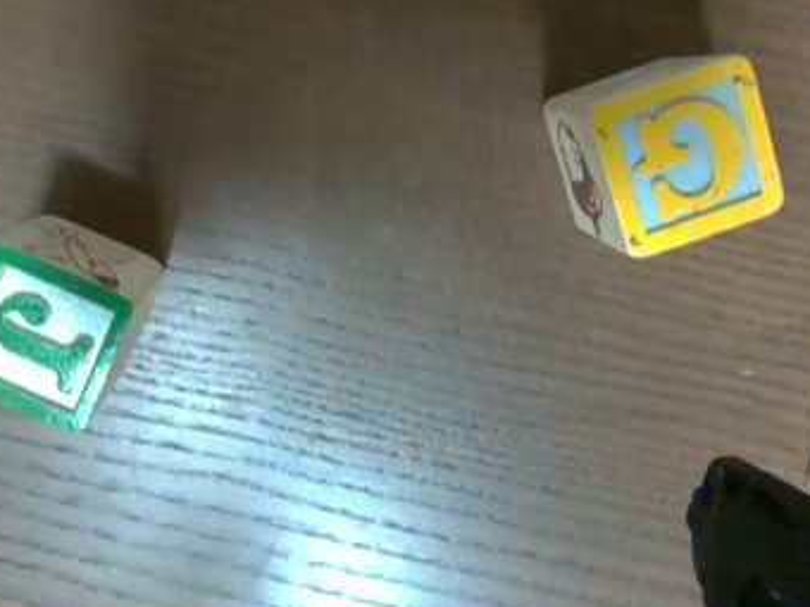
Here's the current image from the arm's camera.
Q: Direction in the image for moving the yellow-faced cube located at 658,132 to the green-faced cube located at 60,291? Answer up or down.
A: down
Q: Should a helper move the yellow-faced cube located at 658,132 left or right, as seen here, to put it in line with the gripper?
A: left
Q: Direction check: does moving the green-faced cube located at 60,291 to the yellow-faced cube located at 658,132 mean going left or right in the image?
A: right
